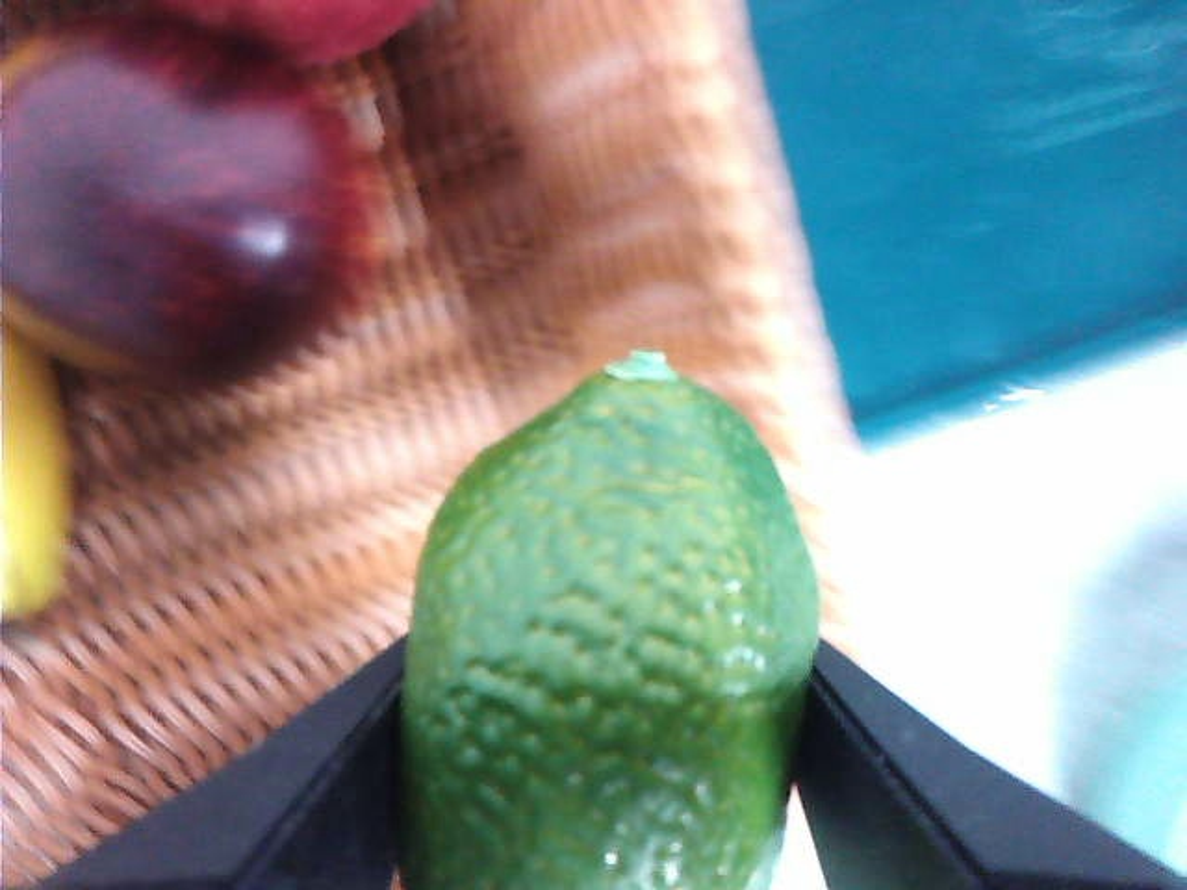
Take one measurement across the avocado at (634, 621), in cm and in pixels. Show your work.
True span ≈ 4.7 cm
Edges: (412, 621), (818, 621)
Span in pixels = 818 − 412 = 406 px
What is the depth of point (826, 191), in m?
0.226
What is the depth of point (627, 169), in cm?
16.2
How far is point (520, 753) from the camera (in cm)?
8.2
